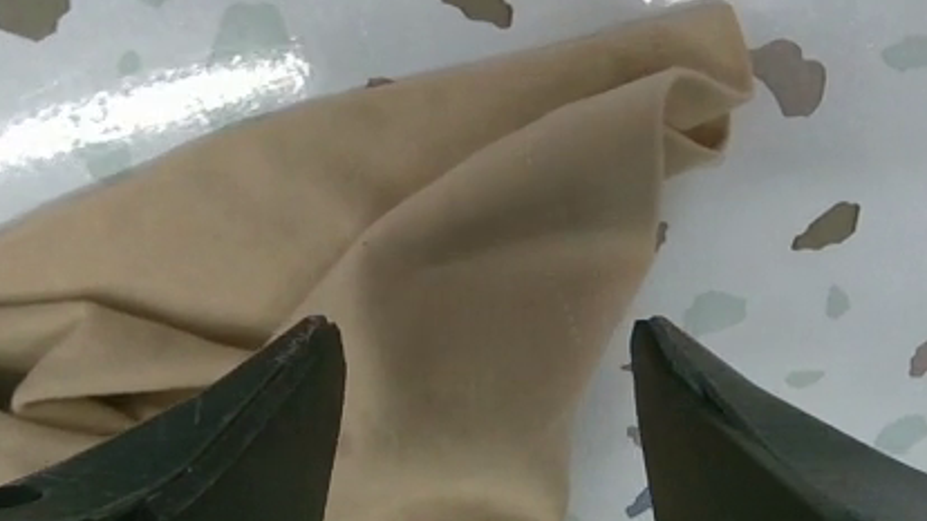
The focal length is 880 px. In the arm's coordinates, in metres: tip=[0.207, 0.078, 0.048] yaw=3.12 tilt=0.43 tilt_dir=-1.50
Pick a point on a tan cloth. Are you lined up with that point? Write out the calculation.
Tan cloth: pixel (462, 213)
Going straight down, the gripper lands at: (491, 271)
Error right in the picture ≈ -0.006 m
Error up in the picture ≈ 0.011 m
Picture right, in the arm's axes = (cos(yaw), sin(yaw)) = (cos(3.12), sin(3.12)) = (-1.000, 0.022)
Picture up, in the arm's axes = (-sin(yaw), cos(yaw)) = (-0.022, -1.000)
Move = error right * picture right + error up * picture up = -0.006 * (-1.000, 0.022) + 0.011 * (-0.022, -1.000) = (0.006, -0.011) m
Goal = tip + move = (0.207, 0.078) + (0.006, -0.011) = (0.213, 0.067) m
Distance to move = sqrt(0.006^2 + (-0.011)^2) = 0.013 m
Lined up (within 0.02 m)? 0.013 < 0.02, so yes
